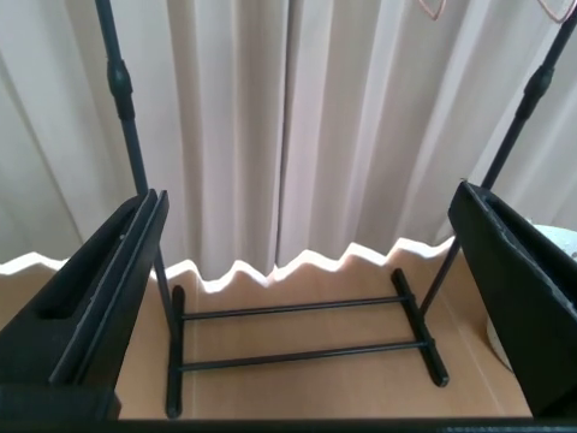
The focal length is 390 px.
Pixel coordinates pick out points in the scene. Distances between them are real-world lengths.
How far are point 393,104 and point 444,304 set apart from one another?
0.715m

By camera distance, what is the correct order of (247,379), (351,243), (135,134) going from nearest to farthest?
(135,134), (247,379), (351,243)

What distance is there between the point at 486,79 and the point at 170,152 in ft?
2.824

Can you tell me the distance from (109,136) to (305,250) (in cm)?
76.4

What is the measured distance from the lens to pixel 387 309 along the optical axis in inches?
52.25

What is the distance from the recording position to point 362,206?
4.445 ft

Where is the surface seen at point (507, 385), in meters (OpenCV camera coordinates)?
(0.643, 0.496, 1.164)

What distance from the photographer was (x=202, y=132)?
982 millimetres

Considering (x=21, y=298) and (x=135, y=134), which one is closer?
(x=135, y=134)

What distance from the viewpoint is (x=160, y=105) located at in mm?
943

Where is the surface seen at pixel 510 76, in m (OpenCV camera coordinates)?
(0.574, -0.364, 1.030)

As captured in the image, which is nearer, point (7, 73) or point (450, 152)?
point (7, 73)

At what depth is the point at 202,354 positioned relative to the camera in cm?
117.2

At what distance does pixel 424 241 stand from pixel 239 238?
70.1 centimetres

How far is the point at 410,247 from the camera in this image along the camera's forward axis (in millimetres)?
1526

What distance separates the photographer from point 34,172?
3.413 ft

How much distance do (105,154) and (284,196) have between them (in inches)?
19.65

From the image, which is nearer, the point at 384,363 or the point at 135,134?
the point at 135,134

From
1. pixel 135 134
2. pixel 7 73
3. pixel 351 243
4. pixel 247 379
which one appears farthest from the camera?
pixel 351 243

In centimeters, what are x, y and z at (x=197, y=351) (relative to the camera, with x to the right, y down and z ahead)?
(-27.4, 40.5, 117.4)

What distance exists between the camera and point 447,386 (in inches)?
45.27

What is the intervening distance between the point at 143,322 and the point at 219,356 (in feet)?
0.877

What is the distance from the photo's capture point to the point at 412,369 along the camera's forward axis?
118.2 centimetres
